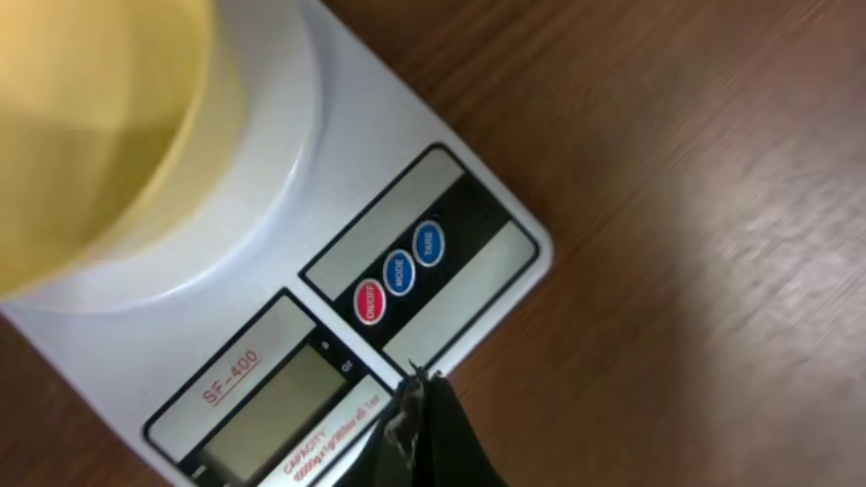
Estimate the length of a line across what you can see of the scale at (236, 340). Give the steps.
Physical span ≈ 15.2 cm
Edges: (105, 421), (418, 100)
Span in the image = √((418 - 105)² + (421 - 100)²) = 448 px
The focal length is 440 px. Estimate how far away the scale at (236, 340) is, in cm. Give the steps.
Depth = focal length × physical span / span in the image = 440 × 15.2 / 448 = 14.9 cm
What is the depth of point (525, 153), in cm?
17.8
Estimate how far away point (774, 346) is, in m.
0.173
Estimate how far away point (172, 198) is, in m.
0.118
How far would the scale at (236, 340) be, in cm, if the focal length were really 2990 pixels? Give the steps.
Depth = focal length × physical span / span in the image = 2990 × 15.2 / 448 = 101.4 cm
